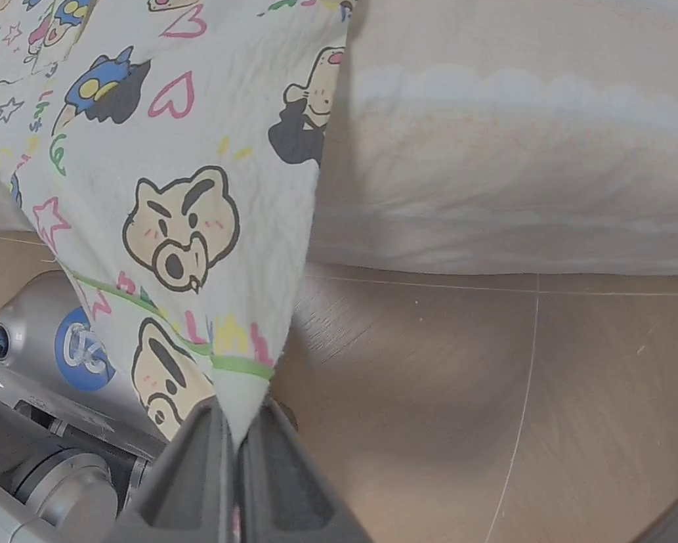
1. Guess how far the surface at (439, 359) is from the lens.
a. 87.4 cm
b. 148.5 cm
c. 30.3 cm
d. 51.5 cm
d
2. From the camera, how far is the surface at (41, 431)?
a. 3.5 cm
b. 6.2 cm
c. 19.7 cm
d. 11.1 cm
c
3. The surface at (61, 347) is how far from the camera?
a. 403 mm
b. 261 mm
b
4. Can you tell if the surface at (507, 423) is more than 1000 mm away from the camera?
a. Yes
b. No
b
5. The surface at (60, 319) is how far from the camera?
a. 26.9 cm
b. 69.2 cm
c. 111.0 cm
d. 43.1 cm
a
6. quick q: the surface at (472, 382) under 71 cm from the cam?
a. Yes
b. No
a
